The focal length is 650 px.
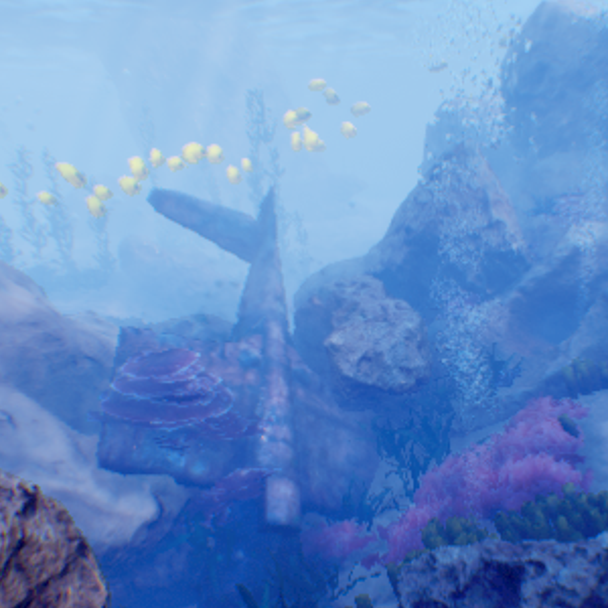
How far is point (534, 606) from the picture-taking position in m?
4.09

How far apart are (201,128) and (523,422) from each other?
3766 cm

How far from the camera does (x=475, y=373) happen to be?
12227mm

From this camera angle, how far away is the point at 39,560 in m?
3.56

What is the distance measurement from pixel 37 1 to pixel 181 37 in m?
8.39

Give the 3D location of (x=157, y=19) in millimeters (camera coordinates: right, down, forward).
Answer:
(-8234, -16829, 42915)

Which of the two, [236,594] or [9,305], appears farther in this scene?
[9,305]

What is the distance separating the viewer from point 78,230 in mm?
46055

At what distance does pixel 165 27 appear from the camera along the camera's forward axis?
42.9 m

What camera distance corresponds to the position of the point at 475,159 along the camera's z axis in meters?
14.4

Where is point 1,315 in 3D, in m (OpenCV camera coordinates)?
(-4.35, 0.24, 10.60)

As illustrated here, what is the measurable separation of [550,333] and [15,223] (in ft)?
172

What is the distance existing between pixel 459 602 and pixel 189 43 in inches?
1745

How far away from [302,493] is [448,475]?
250cm

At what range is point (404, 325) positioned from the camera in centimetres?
1117

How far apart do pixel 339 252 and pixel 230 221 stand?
20.1m

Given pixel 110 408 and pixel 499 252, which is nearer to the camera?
pixel 110 408

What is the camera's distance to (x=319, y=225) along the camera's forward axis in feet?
145

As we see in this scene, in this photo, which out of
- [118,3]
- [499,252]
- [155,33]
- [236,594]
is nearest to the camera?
[236,594]

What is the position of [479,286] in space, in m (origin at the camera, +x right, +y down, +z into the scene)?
(3.96, -0.35, 14.04)

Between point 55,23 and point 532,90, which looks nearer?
point 532,90

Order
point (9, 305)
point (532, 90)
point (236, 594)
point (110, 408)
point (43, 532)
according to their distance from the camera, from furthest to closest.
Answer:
point (532, 90)
point (9, 305)
point (110, 408)
point (236, 594)
point (43, 532)

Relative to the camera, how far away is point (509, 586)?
4.41 meters
